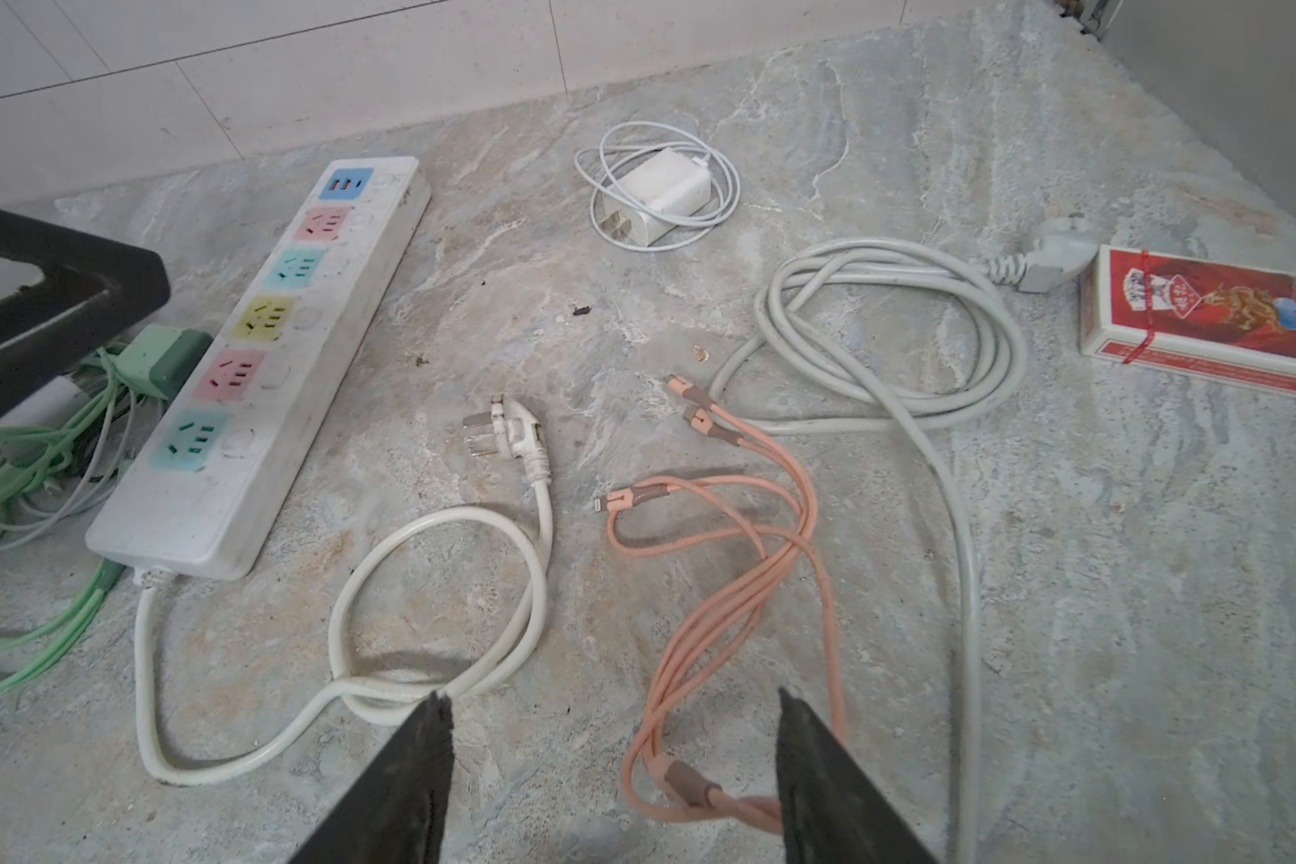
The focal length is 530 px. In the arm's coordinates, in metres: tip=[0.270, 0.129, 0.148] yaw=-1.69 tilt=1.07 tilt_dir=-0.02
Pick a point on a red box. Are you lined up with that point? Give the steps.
Red box: at (1210, 311)
Spot straight below the gripper: (664, 773)
Gap right in the picture ≈ 0.275 m
Gap up in the picture ≈ 0.174 m
Picture right, in the arm's axes = (cos(yaw), sin(yaw)) = (cos(-1.69), sin(-1.69)) = (-0.119, -0.993)
Picture up, in the arm's axes = (-sin(yaw), cos(yaw)) = (0.993, -0.119)
Move = gap right × picture right + gap up × picture up = 0.275 × (-0.119, -0.993) + 0.174 × (0.993, -0.119) = (0.140, -0.294) m
Goal = tip + move = (0.270, 0.129) + (0.140, -0.294) = (0.410, -0.165) m
Distance to move = √(0.140² + (-0.294)²) = 0.326 m
Lined up (within 0.02 m)? 0.326 ≥ 0.02, so no
